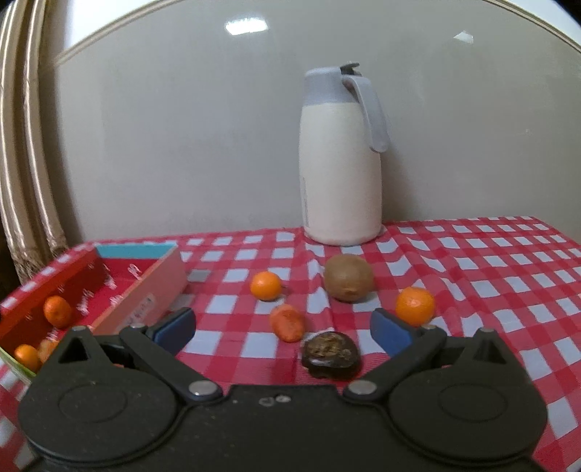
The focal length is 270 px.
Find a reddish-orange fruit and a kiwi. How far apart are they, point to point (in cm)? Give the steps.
Reddish-orange fruit: pixel (288, 322), depth ≈ 22.0 cm
Kiwi: pixel (349, 278), depth ≈ 25.4 cm
Gap across the image ≈ 6.8 cm
Depth gap = 25.4 - 22.0 = 3.4 cm
Distance = sqrt(gap across the image^2 + depth gap^2) = sqrt(6.8^2 + 3.4^2) = 7.6 cm
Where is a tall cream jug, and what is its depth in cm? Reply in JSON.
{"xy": [340, 163], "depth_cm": 34.2}
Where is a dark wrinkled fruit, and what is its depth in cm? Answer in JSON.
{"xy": [330, 352], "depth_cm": 17.7}
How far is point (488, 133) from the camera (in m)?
0.397
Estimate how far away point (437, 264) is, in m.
0.308
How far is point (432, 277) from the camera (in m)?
0.262
